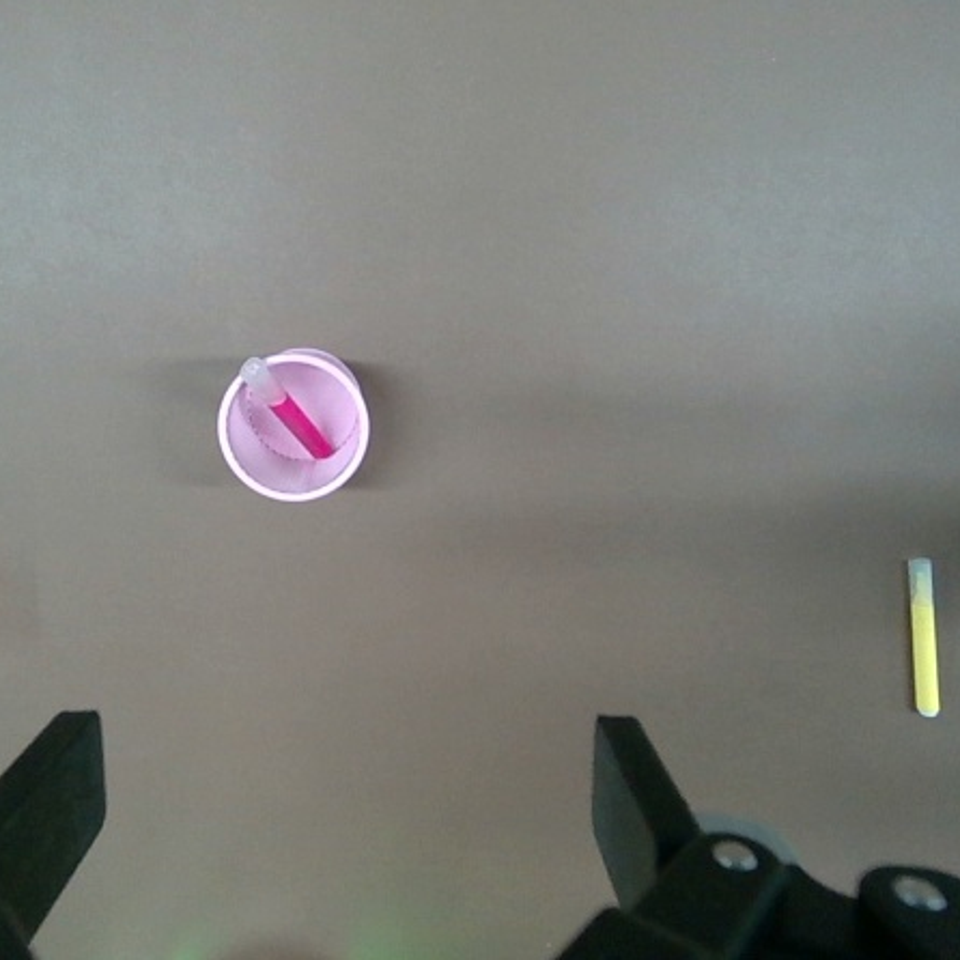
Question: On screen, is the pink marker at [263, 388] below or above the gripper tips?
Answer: above

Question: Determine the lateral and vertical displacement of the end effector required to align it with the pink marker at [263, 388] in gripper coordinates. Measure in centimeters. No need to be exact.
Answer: 7 cm to the left; 7 cm up

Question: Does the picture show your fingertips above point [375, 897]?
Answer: yep

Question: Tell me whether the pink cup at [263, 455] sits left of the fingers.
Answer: yep

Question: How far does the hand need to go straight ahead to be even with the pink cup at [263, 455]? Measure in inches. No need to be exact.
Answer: 16 in

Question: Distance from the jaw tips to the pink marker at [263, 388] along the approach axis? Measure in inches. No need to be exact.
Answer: 13 in

